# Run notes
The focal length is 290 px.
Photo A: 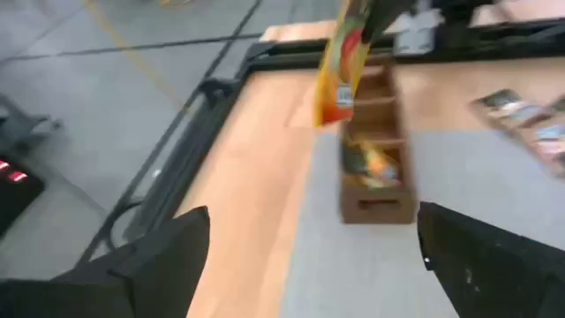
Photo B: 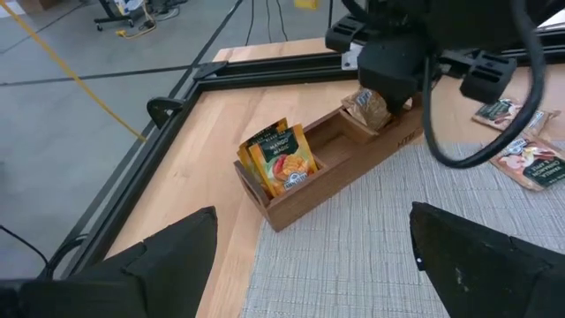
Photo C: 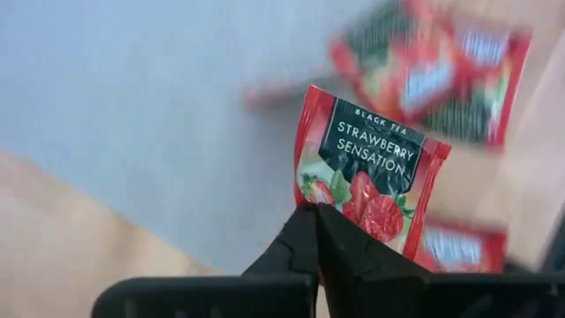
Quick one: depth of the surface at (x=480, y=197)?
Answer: The depth is 17.3 cm.
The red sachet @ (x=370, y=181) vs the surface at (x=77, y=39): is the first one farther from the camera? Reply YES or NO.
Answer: NO
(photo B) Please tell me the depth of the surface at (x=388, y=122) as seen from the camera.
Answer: About 35.6 cm.
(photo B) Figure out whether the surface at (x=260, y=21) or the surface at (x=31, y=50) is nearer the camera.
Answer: The surface at (x=260, y=21).
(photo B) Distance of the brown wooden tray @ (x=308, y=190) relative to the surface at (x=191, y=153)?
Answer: Roughly 22.5 cm in a straight line.
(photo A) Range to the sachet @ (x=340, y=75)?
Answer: Roughly 15.9 cm from the viewpoint.
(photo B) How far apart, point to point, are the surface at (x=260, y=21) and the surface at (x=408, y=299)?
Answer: Best guess: 327.4 cm.
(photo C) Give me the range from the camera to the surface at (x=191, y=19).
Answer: Somewhere near 19.4 cm.
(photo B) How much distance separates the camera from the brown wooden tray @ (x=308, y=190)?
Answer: Somewhere near 31.8 cm.
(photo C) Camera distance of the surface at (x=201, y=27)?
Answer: Close to 19.3 cm.
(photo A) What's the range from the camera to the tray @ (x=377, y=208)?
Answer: 30.0 cm.
